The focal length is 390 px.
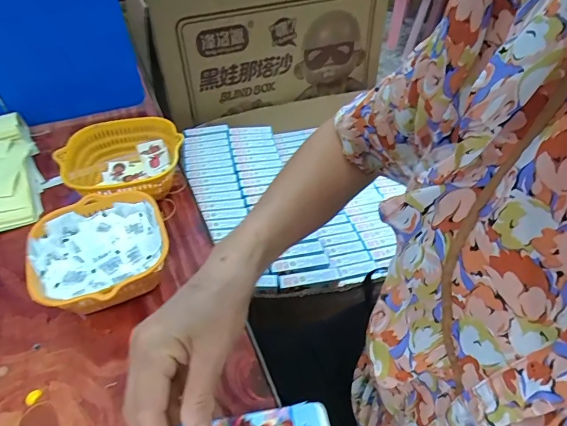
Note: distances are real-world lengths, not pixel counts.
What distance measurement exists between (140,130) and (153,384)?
431 millimetres

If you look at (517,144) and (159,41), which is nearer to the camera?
(517,144)

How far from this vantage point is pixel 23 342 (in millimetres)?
400

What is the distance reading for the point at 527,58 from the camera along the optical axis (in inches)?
7.16

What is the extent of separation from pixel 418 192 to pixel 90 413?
0.34 metres

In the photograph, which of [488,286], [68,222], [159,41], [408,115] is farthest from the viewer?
[159,41]

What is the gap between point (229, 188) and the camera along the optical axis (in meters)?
0.71

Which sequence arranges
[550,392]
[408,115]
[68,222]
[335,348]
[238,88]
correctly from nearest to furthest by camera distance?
[550,392]
[408,115]
[68,222]
[335,348]
[238,88]

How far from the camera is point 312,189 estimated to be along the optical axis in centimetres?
35.8

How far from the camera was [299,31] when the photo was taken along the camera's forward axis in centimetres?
82.2

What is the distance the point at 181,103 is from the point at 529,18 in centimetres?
73.2

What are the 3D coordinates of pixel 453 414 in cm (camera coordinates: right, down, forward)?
(10.4, 12.3, 23.9)

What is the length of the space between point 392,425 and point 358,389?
59 mm

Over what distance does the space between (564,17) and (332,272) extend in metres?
0.45

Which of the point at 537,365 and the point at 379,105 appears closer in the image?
the point at 537,365

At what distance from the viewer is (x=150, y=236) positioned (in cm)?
44.9

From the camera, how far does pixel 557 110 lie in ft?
0.61

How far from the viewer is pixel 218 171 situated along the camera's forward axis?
0.74 m

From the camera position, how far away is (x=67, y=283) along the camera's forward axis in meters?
0.40

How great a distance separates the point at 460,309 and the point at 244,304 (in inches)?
5.56

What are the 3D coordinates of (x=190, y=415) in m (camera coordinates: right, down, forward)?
(-0.058, 0.126, 0.241)

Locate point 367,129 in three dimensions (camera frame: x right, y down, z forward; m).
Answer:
(0.076, -0.076, 0.354)

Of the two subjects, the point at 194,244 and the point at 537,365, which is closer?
the point at 537,365
